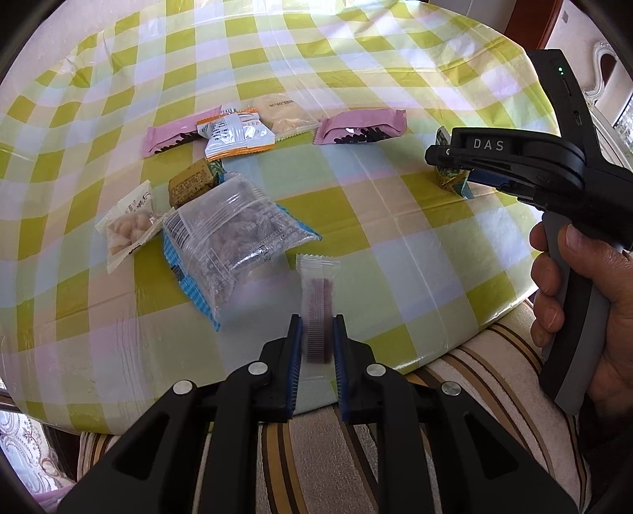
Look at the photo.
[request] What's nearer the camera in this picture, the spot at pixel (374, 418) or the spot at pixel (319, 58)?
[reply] The spot at pixel (374, 418)
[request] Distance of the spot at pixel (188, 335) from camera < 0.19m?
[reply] Yes
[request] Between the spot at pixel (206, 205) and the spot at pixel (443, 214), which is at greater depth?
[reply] The spot at pixel (443, 214)
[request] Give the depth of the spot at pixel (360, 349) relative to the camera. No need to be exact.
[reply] ~0.09m
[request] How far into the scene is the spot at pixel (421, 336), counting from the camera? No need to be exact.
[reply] ~0.14m
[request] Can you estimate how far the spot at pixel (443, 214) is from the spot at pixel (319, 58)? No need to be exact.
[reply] ~0.32m
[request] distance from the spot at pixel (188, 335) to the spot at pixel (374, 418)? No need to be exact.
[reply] ~0.12m
